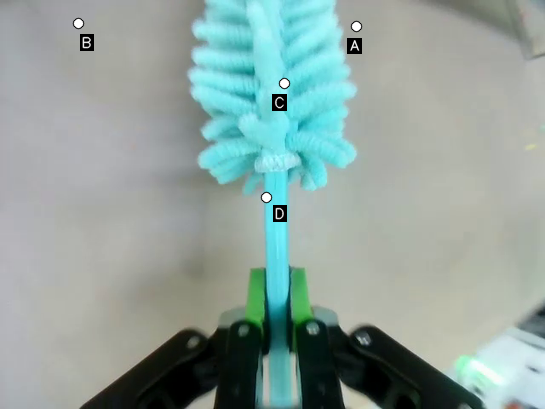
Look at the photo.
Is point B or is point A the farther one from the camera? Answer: point A
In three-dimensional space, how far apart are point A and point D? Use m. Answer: about 0.231 metres
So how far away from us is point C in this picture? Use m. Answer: about 0.109 metres
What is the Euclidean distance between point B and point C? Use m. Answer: about 0.212 metres
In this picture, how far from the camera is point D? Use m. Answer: about 0.124 metres
